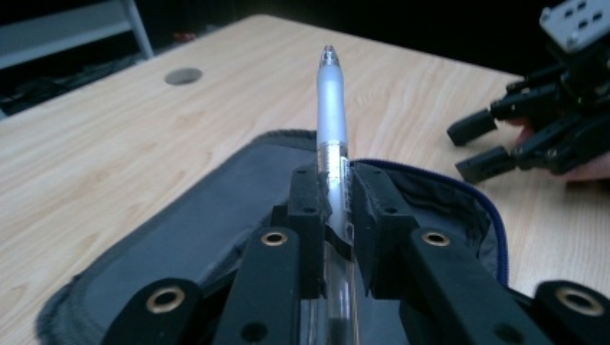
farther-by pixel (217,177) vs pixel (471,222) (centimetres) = 4.3
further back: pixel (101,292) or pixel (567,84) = pixel (567,84)
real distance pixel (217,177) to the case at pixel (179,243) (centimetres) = 6.5
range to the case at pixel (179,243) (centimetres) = 21.2
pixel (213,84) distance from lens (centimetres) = 40.8
